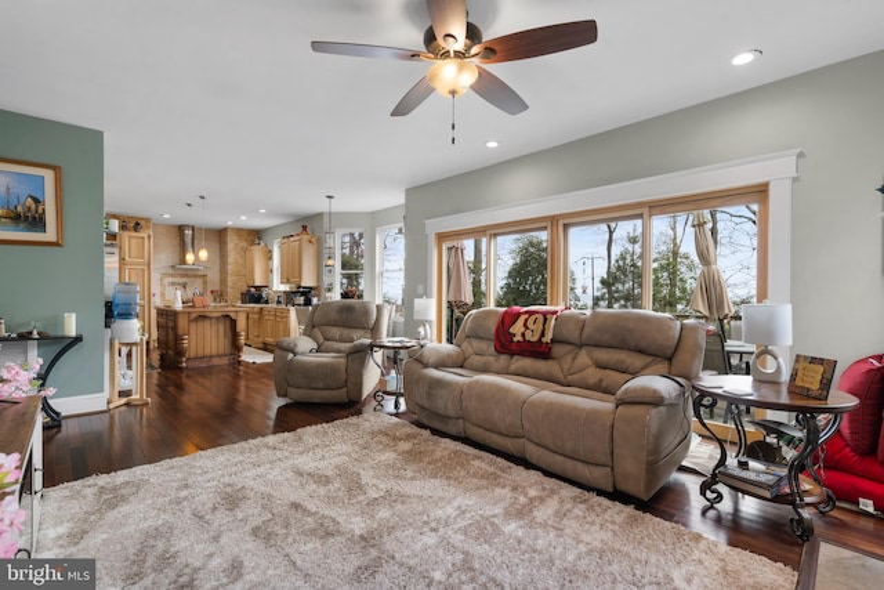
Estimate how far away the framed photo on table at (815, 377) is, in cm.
215.4
